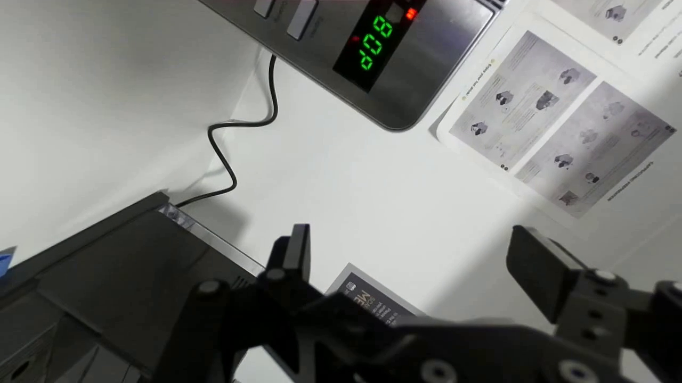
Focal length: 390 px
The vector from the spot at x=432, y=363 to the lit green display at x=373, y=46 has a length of 16.6 centimetres.
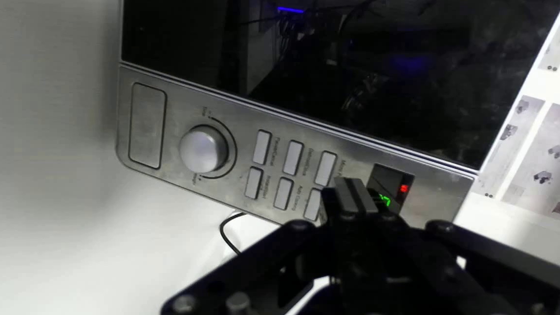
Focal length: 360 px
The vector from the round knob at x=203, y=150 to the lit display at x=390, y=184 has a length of 12.1 centimetres.
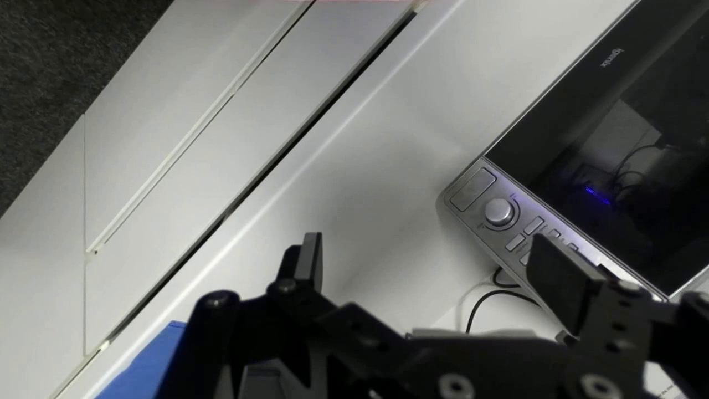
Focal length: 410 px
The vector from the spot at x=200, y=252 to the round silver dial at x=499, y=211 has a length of 34.2 centimetres.
